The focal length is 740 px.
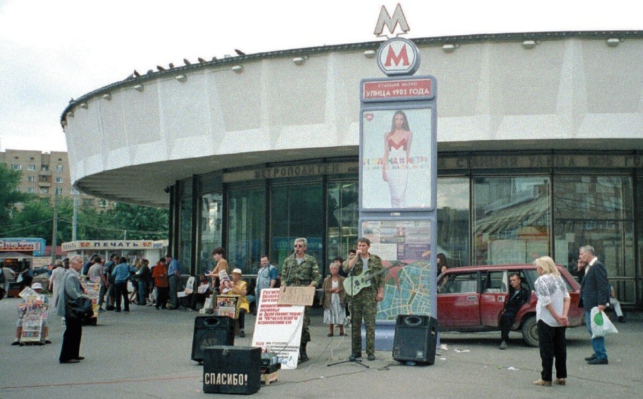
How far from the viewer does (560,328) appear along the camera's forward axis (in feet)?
31.2

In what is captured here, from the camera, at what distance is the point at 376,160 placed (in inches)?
530

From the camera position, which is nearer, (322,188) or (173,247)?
(322,188)

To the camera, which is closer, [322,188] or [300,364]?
[300,364]

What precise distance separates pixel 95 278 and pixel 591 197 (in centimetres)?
1440

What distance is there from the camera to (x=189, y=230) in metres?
28.7

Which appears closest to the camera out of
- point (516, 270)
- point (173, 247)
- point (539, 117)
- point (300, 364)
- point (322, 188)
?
point (300, 364)

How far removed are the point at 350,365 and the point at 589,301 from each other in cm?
395

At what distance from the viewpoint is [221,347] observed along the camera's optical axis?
891 cm

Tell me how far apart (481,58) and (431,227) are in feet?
24.7

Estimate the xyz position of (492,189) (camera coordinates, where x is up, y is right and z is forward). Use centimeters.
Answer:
(28, 496, 2167)

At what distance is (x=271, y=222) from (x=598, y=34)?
37.7ft

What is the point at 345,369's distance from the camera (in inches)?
427

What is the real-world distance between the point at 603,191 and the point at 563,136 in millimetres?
3579

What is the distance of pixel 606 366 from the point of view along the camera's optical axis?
1138cm

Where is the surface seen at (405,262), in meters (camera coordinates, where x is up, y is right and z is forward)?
(-1.10, 1.47, 13.02)

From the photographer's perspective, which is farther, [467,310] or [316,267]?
[467,310]

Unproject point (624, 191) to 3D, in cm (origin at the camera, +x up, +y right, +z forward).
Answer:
(23, 871, 2141)

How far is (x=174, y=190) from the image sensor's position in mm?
30531

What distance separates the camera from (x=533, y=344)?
1385cm

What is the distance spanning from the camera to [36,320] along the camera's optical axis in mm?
14656

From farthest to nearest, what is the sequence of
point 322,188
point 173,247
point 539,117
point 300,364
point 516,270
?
1. point 173,247
2. point 322,188
3. point 539,117
4. point 516,270
5. point 300,364

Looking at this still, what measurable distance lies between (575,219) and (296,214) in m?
8.49
